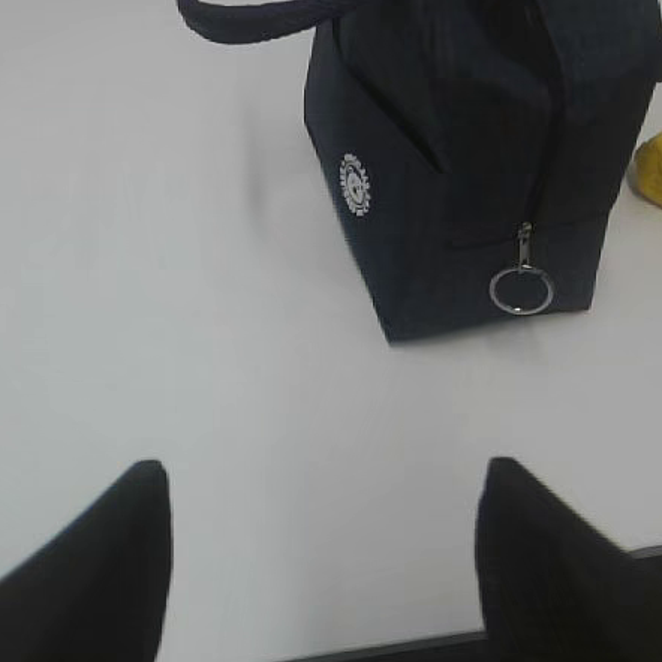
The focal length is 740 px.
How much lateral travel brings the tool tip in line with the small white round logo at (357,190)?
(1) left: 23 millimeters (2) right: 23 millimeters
(2) right: 23 millimeters
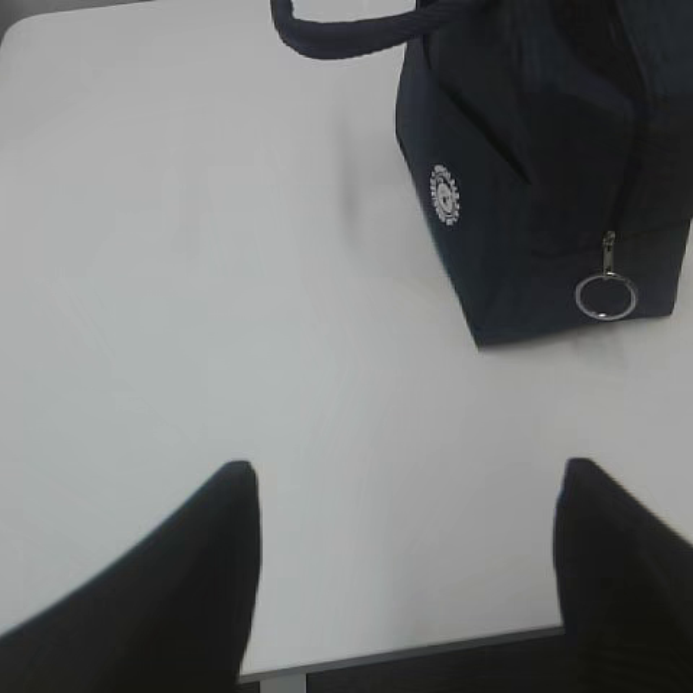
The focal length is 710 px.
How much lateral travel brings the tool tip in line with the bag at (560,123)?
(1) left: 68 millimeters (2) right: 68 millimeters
(2) right: 68 millimeters
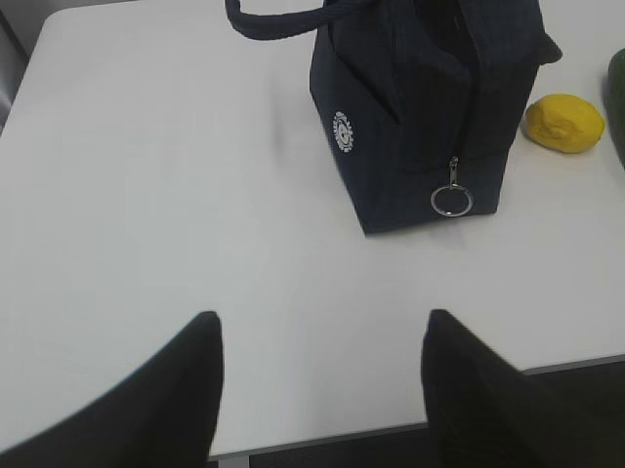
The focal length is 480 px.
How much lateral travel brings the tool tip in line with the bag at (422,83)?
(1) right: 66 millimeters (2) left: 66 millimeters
(1) right: 66 millimeters
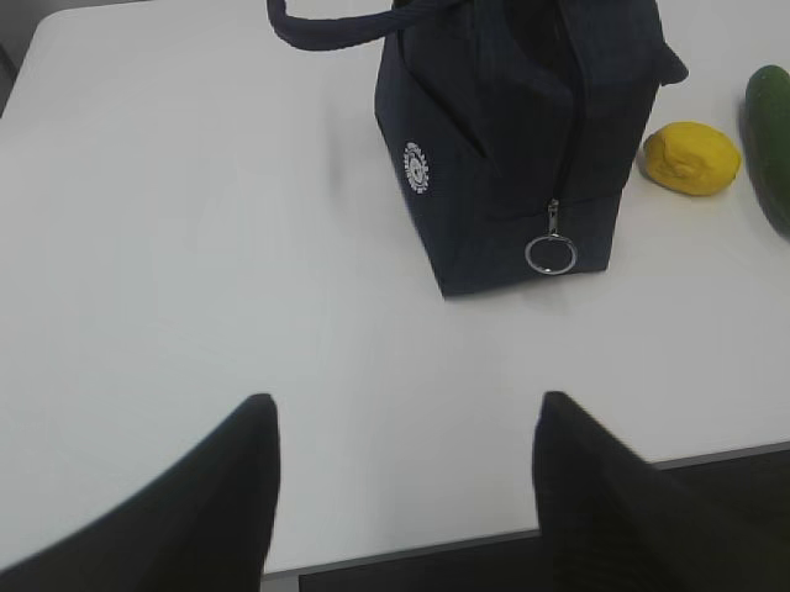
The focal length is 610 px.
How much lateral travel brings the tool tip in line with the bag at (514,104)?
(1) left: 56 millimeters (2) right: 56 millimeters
(2) right: 56 millimeters
